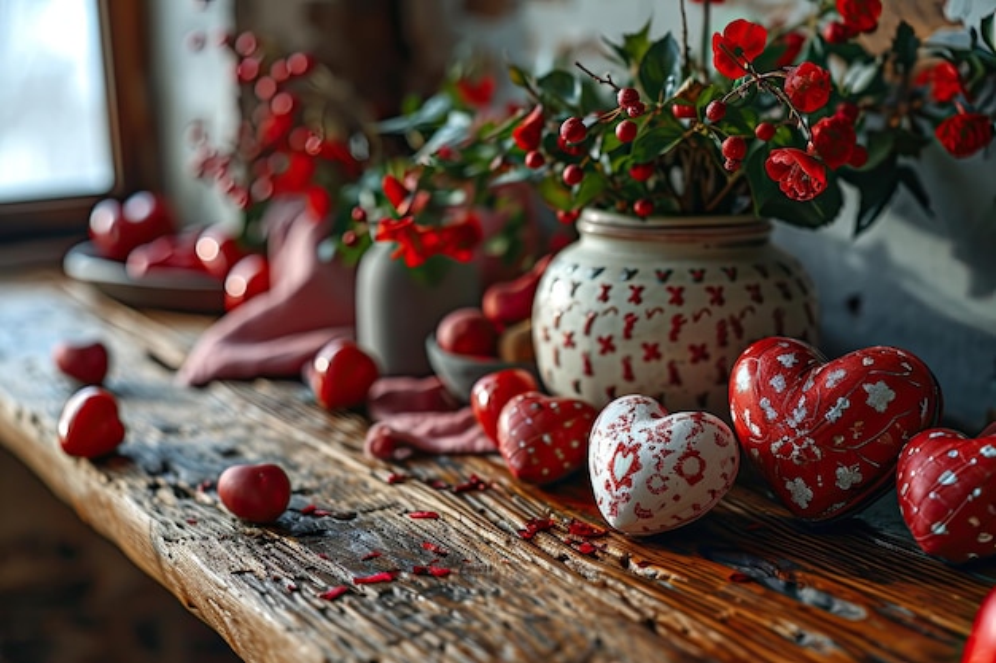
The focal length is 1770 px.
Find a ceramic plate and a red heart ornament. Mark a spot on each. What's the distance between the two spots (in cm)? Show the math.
Ceramic plate: at (145, 286), depth ≈ 152.1 cm
Red heart ornament: at (828, 420), depth ≈ 94.1 cm
Gap in the image plane ≈ 48.5 cm
Depth gap = 152.1 − 94.1 = 58.0 cm
Total distance = √(gap in the image plane² + depth gap²) = √(48.5² + 58.0²) = 75.6 cm
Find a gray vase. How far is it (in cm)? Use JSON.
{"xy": [408, 306], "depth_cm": 125.4}
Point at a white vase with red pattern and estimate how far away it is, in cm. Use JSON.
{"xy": [664, 306], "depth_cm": 103.5}
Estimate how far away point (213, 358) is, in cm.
132.6
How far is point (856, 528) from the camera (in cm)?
98.5
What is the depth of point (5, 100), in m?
1.716
